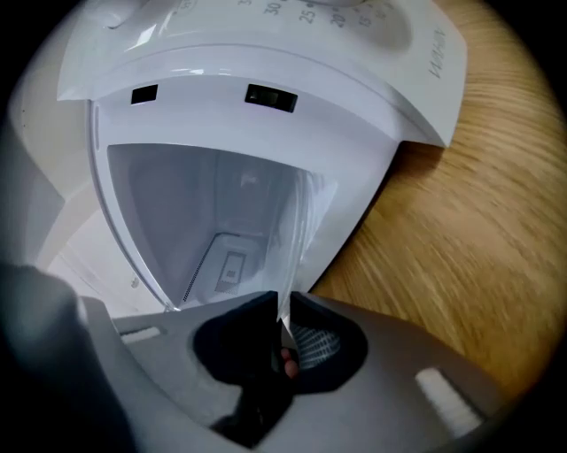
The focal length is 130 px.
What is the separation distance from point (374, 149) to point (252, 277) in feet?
1.16

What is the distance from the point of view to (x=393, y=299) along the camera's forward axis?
6.7 centimetres

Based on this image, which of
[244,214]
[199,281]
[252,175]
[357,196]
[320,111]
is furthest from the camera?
[244,214]

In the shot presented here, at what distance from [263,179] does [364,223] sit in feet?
0.98

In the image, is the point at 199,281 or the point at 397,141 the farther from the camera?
the point at 199,281

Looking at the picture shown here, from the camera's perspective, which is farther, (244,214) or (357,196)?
(244,214)

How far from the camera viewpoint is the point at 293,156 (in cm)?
6.7

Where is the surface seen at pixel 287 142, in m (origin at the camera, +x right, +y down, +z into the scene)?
(0.002, -0.043, 0.063)

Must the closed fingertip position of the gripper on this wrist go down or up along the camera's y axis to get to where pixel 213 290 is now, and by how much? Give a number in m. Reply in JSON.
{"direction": "down", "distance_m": 0.100}

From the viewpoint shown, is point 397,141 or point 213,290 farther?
point 213,290

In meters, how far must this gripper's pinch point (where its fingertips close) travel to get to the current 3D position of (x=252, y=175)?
0.31

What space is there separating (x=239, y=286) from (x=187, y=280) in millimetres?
125

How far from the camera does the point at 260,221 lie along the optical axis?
0.42m

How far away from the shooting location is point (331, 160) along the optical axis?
0.07m

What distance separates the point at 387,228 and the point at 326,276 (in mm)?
94

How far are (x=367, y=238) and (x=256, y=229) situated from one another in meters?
0.37

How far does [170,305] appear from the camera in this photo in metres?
0.19

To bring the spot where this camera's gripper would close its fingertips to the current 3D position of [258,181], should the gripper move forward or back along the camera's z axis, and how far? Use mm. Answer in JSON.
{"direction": "forward", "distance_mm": 245}

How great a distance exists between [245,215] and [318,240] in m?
0.34

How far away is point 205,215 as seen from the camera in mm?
324

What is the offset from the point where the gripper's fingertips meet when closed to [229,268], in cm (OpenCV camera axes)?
(-14.4, 6.6, 23.8)

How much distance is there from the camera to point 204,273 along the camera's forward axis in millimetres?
294

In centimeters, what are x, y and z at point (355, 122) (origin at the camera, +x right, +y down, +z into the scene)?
(3.8, -5.5, 5.6)

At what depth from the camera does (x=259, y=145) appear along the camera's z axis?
64mm

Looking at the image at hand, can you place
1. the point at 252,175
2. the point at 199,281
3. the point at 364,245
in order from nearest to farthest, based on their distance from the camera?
the point at 364,245
the point at 199,281
the point at 252,175

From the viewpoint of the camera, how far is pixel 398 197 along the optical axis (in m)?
0.08

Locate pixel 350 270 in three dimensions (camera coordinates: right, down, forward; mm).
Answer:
(63, 43, 116)
